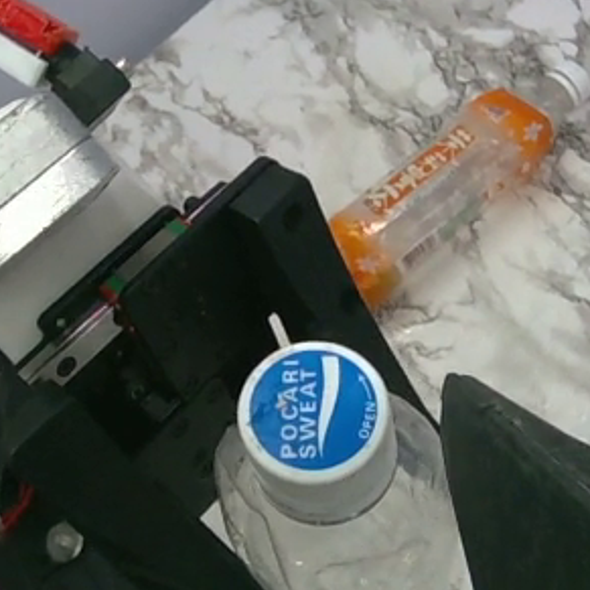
In image coordinates where y increases downward, which object has the bigger y value: the cap located at 315,422 or the bottle located at 432,195?
the cap
Rejecting the object shown higher in the frame, which of the bottle located at 432,195 or the cap located at 315,422 would be chosen?
the cap
To push the cap located at 315,422 away from the bottle located at 432,195, should I put my hand on the left or right side of the cap located at 315,422, as seen from the camera?
right
Suppose a cable pulls the cap located at 315,422 and the bottle located at 432,195 toward the lens at the same speed. Does the bottle located at 432,195 arrive first?
no
Would pulling the bottle located at 432,195 toward the cap located at 315,422 mean dragging it to the left in the image?
yes
Which fits the blank to make this false, closer to or farther from: 'the cap located at 315,422 is ___ the camera than the bottle located at 432,195'?
farther from
